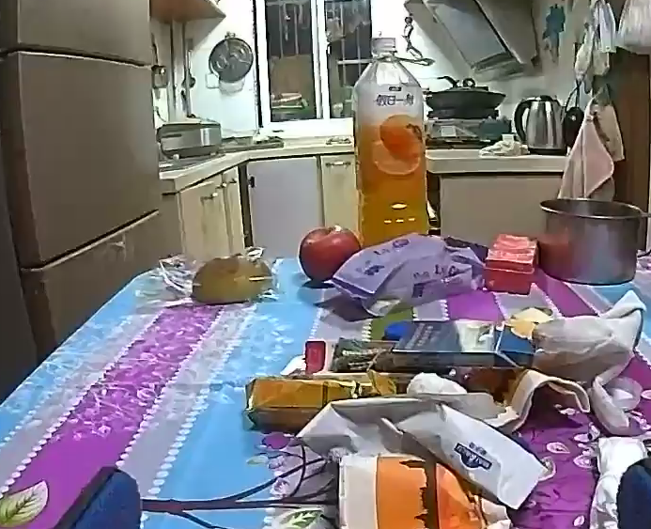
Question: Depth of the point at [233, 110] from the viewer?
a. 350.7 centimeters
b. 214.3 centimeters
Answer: a

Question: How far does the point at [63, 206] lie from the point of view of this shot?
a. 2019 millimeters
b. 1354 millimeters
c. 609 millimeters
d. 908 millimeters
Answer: d

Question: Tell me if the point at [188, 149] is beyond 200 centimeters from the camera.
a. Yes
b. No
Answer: a

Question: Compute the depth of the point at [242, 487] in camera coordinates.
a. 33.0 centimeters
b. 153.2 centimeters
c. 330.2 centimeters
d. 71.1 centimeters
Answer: a

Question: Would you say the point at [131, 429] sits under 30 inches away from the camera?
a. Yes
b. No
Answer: a

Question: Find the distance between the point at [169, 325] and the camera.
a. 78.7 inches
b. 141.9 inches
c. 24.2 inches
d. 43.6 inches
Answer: c

